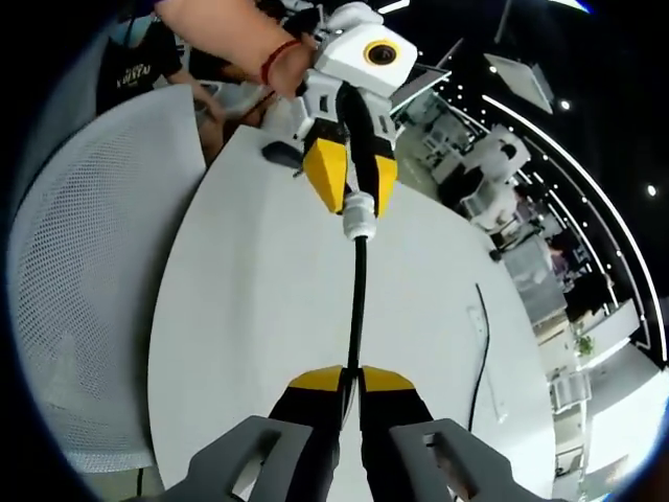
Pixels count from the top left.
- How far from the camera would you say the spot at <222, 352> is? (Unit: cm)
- about 18 cm
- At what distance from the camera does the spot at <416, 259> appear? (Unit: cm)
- about 46 cm
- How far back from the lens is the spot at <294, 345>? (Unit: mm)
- about 227 mm
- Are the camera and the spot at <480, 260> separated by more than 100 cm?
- nope
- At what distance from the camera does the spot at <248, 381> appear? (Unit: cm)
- about 18 cm
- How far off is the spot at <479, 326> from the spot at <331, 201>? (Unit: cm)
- about 50 cm
